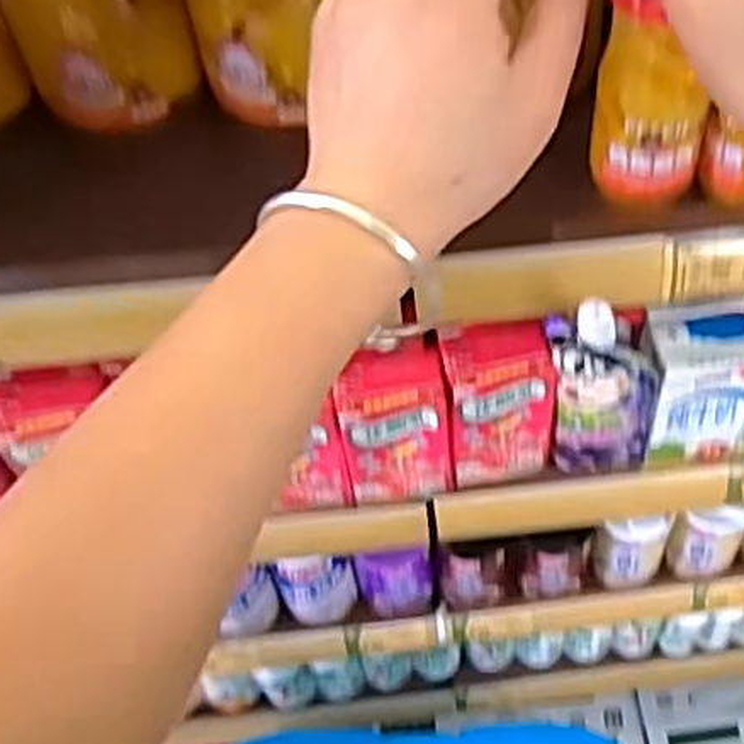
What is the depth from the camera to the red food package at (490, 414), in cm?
63.1
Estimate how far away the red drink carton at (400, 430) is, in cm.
62.2
